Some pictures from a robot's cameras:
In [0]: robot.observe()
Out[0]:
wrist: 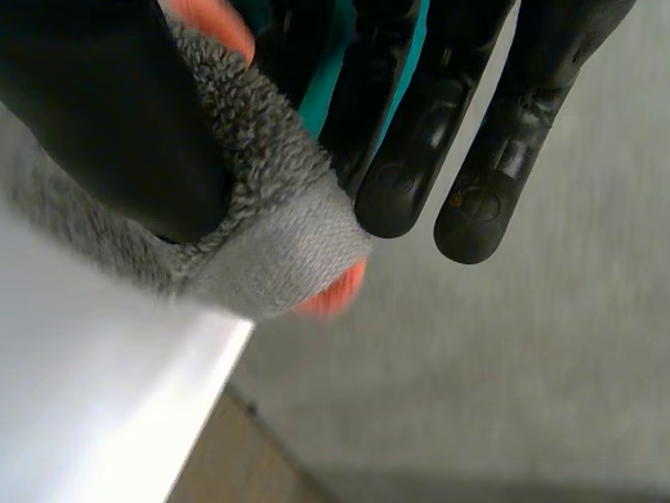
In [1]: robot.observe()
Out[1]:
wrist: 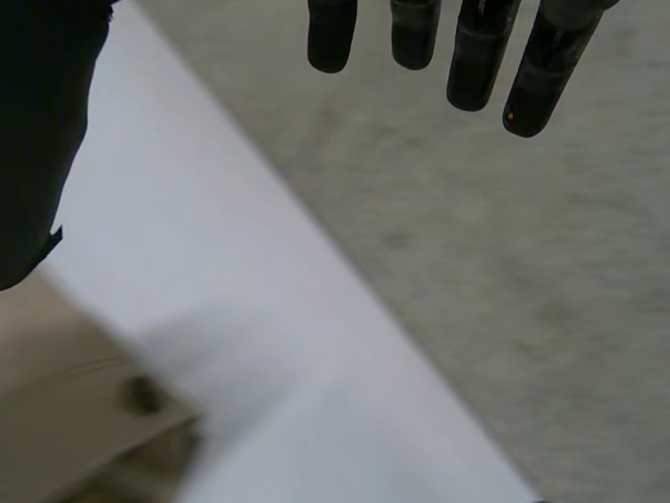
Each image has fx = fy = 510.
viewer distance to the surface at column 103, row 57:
0.548 m
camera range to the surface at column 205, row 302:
0.392 m
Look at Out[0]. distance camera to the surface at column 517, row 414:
0.975 m
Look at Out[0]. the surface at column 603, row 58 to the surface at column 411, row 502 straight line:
1.049 m
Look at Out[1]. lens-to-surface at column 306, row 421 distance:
0.389 m
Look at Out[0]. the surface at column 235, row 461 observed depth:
1.049 m
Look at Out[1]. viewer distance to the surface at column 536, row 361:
0.616 m
